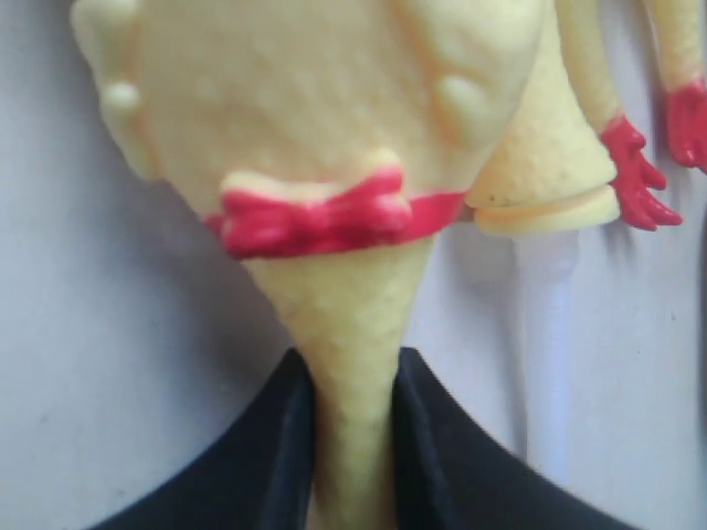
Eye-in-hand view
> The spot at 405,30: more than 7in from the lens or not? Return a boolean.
false
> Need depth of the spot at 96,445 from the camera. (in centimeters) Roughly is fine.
Maybe 12cm.
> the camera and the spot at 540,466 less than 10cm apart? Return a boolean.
false
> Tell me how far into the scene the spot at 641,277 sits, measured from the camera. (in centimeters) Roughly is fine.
About 22cm from the camera.
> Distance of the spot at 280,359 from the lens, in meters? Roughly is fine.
I'd estimate 0.14m.
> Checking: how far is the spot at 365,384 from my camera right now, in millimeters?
I'd say 99mm.
